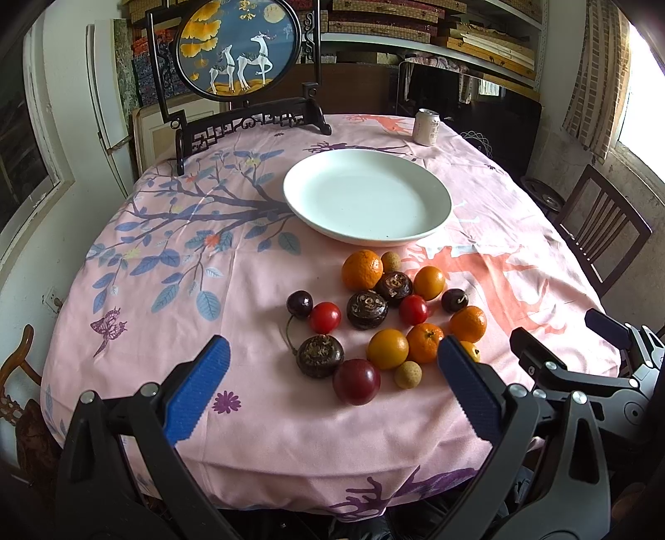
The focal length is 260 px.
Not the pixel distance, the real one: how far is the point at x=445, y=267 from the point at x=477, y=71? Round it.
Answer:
about 1.48 m
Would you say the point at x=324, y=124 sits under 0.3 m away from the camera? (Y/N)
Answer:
N
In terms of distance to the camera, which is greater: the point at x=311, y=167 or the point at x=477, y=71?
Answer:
the point at x=477, y=71
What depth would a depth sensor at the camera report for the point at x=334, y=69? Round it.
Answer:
about 1.00 m
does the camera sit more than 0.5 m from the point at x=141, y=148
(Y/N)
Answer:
Y
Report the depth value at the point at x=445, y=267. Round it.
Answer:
about 0.31 m
